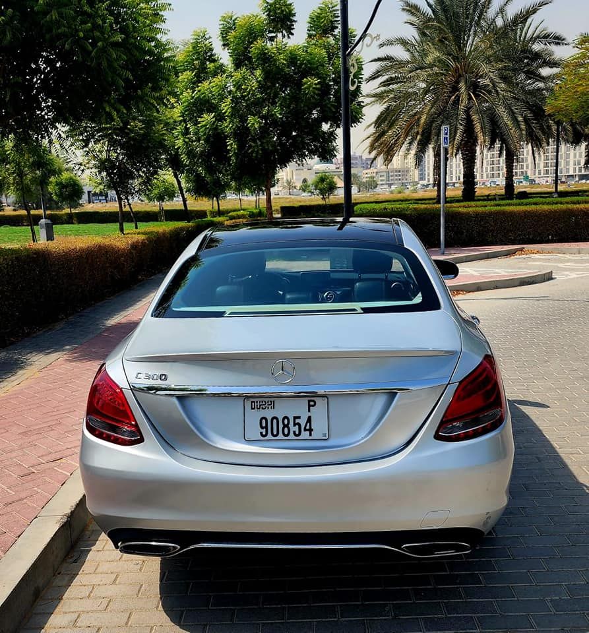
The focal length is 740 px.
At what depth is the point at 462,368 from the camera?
283 centimetres

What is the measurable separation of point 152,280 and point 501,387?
15.1 m

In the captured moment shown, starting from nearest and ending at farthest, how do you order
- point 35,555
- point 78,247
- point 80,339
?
point 35,555 → point 80,339 → point 78,247

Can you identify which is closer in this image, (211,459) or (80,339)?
(211,459)

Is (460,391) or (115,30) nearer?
(460,391)

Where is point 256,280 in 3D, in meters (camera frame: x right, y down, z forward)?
(-0.19, -0.18, 3.80)

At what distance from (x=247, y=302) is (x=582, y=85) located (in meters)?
25.7

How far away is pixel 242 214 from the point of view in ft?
164

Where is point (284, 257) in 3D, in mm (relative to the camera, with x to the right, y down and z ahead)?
(-53, -315, 3971)

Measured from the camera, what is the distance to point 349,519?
2.74 meters

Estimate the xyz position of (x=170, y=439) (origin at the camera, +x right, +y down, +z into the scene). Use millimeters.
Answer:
(-469, 465, 2818)

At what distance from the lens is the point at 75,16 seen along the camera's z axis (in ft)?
32.1

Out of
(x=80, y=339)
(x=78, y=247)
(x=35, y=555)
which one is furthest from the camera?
(x=78, y=247)

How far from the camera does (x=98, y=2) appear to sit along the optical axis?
10219mm

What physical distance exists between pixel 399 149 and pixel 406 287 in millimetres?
26978

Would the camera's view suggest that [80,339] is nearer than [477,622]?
No

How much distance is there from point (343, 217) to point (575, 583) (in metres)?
2.57

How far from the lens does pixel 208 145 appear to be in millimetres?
28375

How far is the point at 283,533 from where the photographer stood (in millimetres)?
2779

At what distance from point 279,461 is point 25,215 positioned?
232ft

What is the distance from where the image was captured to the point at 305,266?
5.39 metres

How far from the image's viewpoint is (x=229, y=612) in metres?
3.11

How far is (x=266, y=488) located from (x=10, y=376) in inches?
222
